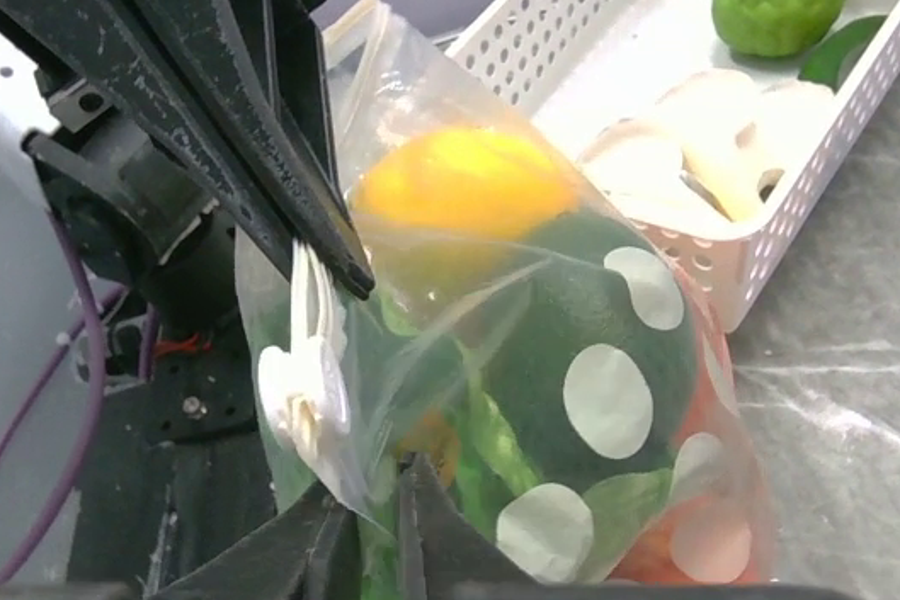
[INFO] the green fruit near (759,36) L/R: Right
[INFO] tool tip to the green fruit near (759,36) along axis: 13.8 inches
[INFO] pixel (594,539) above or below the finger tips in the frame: Below
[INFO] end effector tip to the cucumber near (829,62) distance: 15.8 inches
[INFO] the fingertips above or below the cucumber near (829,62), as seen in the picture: Below
